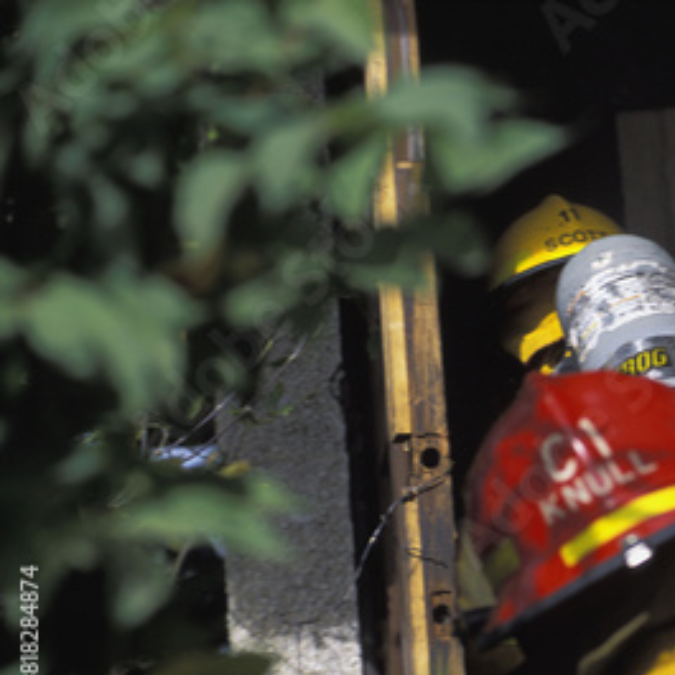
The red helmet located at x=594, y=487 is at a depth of 2.04 m.
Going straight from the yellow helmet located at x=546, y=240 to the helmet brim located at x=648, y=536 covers 1.62 m.
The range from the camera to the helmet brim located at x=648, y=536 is 2.00 m.
